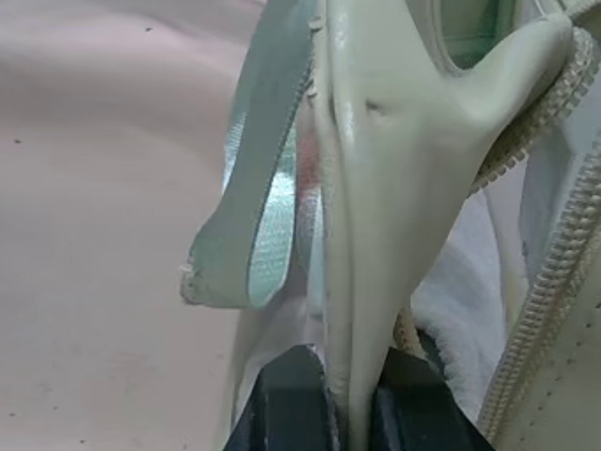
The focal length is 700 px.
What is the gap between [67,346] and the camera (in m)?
0.227

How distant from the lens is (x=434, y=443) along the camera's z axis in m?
0.068

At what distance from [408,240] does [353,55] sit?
2.1 cm

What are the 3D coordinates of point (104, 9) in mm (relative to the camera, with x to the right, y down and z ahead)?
(-110, -121, 399)

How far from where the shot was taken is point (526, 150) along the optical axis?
0.278 feet

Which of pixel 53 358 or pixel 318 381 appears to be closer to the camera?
pixel 318 381

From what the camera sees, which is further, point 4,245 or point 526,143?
point 4,245

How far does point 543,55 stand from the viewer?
0.081 metres

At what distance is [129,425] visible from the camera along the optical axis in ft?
0.683

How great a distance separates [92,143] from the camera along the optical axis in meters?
0.312

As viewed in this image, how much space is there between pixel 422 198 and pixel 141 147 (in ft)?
0.836

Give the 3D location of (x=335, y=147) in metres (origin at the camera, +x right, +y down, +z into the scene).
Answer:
(0.004, -0.008, 0.074)

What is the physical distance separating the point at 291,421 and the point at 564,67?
0.051 metres

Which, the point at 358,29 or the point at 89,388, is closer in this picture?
the point at 358,29

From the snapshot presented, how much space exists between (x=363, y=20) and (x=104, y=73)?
0.975ft

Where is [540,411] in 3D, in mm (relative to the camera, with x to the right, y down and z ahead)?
(32, 25, 92)

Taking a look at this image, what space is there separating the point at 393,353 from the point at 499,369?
0.065ft

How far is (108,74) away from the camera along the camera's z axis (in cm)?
35.3

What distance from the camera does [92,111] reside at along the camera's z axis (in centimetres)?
32.9

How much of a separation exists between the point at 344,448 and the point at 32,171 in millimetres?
249

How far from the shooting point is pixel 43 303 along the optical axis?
23.8cm
